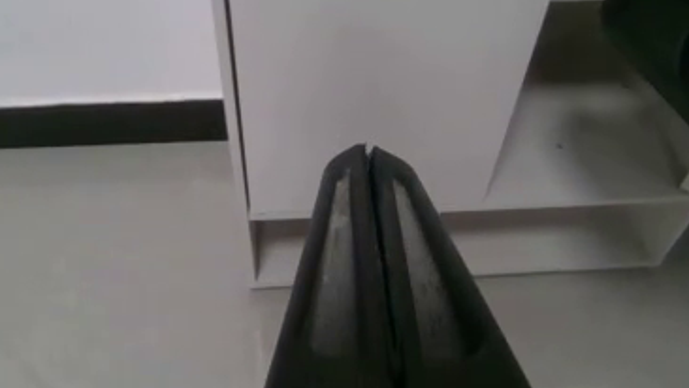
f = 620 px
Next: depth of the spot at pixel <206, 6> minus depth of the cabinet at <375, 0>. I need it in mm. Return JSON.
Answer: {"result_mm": 216}
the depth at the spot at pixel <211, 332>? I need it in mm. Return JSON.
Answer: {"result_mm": 596}
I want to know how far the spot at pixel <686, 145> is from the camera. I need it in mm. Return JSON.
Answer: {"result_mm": 580}
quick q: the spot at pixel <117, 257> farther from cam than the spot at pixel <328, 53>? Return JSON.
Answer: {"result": true}
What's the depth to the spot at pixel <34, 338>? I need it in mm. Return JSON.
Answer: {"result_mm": 578}
